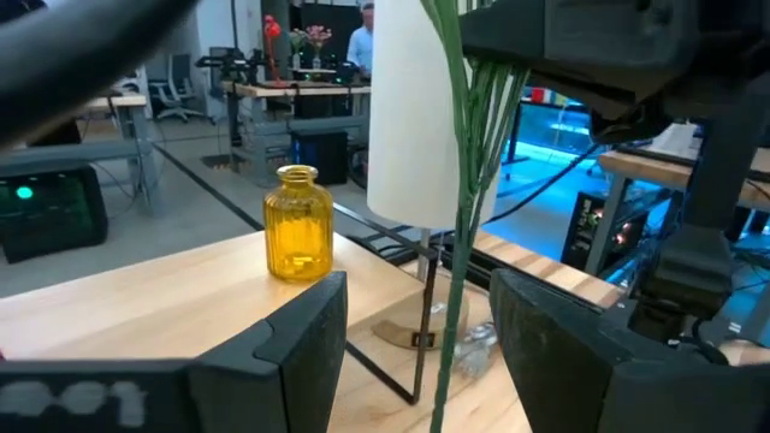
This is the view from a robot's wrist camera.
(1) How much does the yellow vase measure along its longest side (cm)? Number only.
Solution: 10
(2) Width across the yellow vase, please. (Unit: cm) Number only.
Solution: 6
